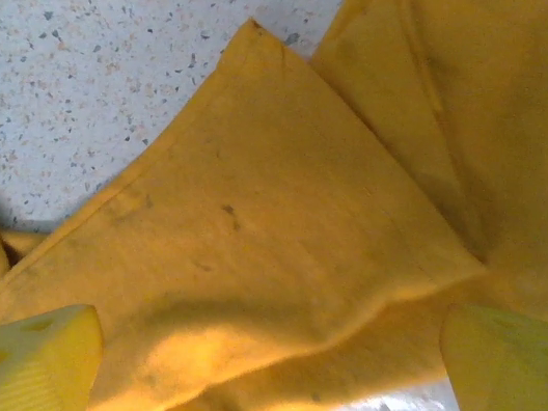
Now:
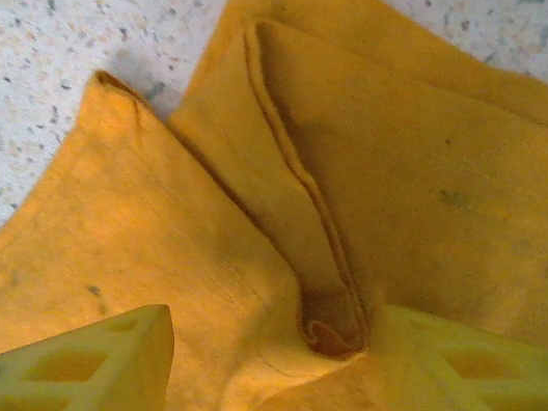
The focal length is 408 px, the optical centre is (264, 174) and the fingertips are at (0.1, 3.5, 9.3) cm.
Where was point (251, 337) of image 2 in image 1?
[378, 252]
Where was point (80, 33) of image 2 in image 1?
out of view
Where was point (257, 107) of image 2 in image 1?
[406, 46]
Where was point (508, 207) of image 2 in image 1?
out of view
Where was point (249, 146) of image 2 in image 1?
[390, 80]
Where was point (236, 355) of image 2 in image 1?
[362, 268]
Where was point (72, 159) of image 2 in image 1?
[210, 97]
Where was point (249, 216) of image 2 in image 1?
[382, 142]
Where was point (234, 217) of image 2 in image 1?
[368, 143]
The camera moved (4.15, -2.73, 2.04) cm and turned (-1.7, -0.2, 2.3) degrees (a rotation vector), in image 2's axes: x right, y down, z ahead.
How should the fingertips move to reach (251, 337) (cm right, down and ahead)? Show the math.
In image 1: (378, 252)
Lens distortion: small
With the camera's turn undone = (378, 252) rotated by (1.7, 0.2, -2.3) degrees = (382, 235)
Parallax in x = 382 - 251 = 131 px
Pixels from centre = 382 - 264 = 118 px
Depth = (focal length * move right - pixels from centre * move ahead) / parallax = (408 * 4.15 - 118 * 2.04) / 131 = (1693.2 - 240.72) / 131 = 1452.48 / 131 = 11.1 cm
Right of the camera = (x - centre x) * depth / focal length = (251 - 264) * 11.1 / 408 = -0.4 cm
Down from the camera = (y - centre y) * depth / focal length = (337 - 174) * 11.1 / 408 = 4.4 cm
From the fingertips = (right, down, depth) - fingertips = (-0.4, 4.4, 11.1) - (0.1, 3.5, 9.3) = (-0.5, 0.9, 1.8) cm
Would closing now pinch that exact spot? maybe
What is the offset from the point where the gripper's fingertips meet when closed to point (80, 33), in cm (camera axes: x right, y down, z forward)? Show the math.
In image 1: out of view, so can't triangulate
Depth by eye ~ 12.8 cm
Right of the camera = (x - centre x) * depth / focal length = (80 - 264) * 12.8 / 408 = -5.8 cm
Down from the camera = (y - centre y) * depth / focal length = (33 - 174) * 12.8 / 408 = -4.4 cm
From the fingertips = (right, down, depth) - fingertips = (-5.8, -4.4, 12.8) - (0.1, 3.5, 9.3) = (-5.9, -7.9, 3.5) cm
Would closing now pinch that exact spot? no
